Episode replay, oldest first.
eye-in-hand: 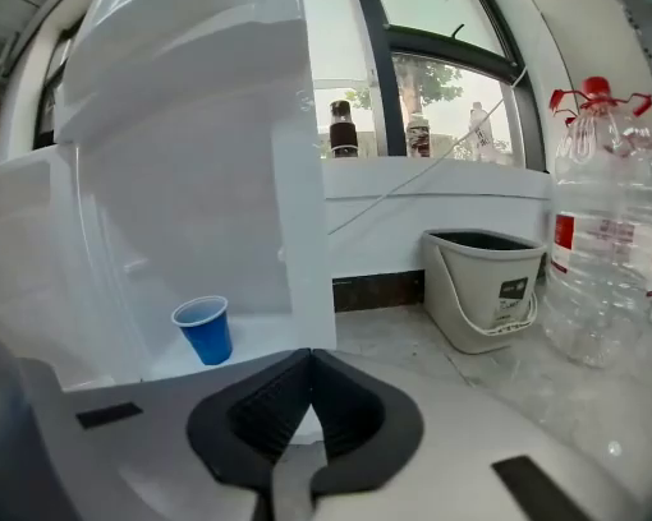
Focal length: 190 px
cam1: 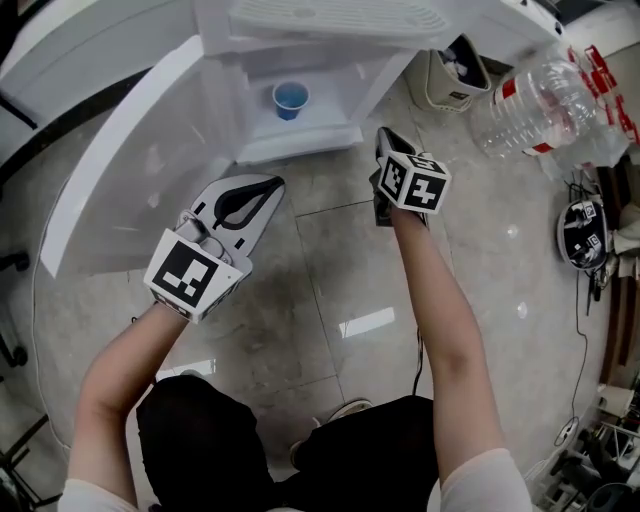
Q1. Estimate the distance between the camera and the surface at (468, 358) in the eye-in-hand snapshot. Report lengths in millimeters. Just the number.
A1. 275

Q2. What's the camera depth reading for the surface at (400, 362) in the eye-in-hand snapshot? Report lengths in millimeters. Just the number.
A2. 298

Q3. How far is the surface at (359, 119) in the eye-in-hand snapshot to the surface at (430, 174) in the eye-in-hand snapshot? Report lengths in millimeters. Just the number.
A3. 450

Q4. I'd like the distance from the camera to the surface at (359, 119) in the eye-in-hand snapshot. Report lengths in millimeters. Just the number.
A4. 651

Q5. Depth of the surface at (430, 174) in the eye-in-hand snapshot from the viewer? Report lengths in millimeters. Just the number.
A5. 396

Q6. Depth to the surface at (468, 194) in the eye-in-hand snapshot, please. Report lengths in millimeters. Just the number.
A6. 409

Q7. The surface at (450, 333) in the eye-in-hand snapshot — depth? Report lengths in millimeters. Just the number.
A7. 317

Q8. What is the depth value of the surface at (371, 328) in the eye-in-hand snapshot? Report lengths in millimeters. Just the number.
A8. 388

